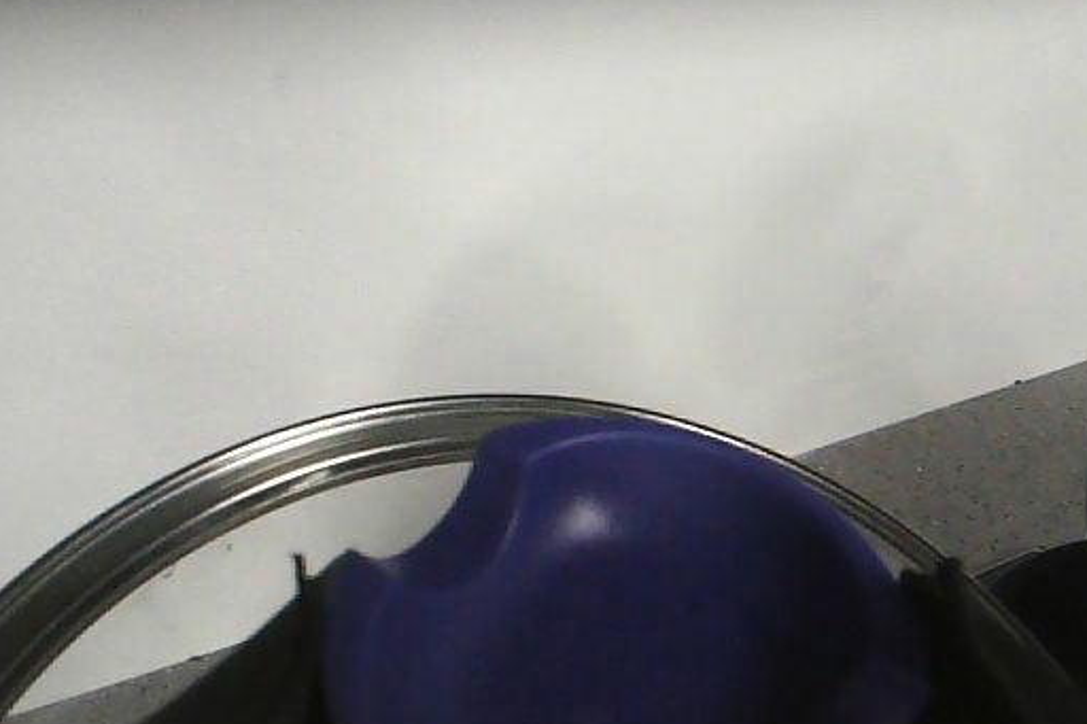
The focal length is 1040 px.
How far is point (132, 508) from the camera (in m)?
0.164
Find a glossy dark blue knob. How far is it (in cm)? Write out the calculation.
Pixel: (637, 674)
Edges: (328, 653), (916, 653)
Apparent size = 916 - 328 = 588 px
Actual size: about 5.6 cm
Depth = focal length * actual size / apparent size = 1040 * 5.6 / 588 = 9.9 cm
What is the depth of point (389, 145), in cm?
32.8
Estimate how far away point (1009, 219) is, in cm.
51.8
